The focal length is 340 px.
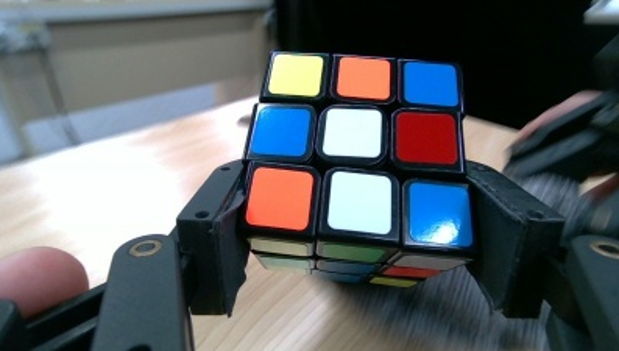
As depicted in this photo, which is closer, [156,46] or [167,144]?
[167,144]

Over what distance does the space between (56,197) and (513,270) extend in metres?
0.392

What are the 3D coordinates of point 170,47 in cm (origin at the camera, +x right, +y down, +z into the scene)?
(-61.6, -56.8, 151.2)

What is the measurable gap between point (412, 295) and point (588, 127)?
0.147 meters

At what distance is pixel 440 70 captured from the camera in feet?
0.331

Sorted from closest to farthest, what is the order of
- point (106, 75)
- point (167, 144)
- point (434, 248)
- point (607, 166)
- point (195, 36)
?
point (434, 248), point (607, 166), point (167, 144), point (106, 75), point (195, 36)

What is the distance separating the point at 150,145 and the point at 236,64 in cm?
148.6

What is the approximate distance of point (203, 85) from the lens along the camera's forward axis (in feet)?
5.571

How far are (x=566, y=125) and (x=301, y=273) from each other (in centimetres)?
19.2

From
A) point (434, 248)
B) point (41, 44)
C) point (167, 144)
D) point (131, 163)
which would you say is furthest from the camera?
point (41, 44)

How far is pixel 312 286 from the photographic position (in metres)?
0.244

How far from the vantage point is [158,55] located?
1.487m

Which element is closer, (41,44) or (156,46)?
(41,44)

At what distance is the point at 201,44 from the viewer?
5.313 ft

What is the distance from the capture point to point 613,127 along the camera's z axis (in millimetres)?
158

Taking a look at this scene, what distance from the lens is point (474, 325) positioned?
21.6 cm

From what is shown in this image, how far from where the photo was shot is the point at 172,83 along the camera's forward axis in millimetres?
1578

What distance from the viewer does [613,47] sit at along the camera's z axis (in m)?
0.150

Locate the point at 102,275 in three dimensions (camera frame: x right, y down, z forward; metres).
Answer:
(-0.153, 0.074, 0.250)

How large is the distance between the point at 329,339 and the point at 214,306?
0.154 meters

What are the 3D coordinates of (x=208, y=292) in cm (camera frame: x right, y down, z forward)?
(-2.3, 2.6, 7.6)

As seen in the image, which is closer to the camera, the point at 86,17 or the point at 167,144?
the point at 167,144

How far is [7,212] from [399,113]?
375mm
